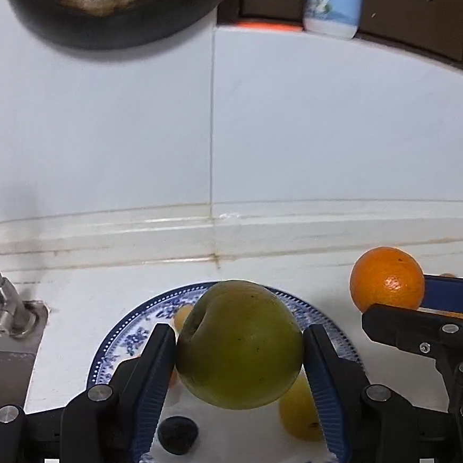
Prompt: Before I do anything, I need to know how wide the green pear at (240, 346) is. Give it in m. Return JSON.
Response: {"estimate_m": 0.044}

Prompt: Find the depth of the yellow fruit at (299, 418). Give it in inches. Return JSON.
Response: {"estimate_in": 7.3}

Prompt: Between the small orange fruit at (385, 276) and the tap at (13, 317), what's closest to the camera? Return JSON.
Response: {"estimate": "small orange fruit"}

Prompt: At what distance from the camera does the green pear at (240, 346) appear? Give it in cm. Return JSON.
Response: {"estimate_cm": 9.9}

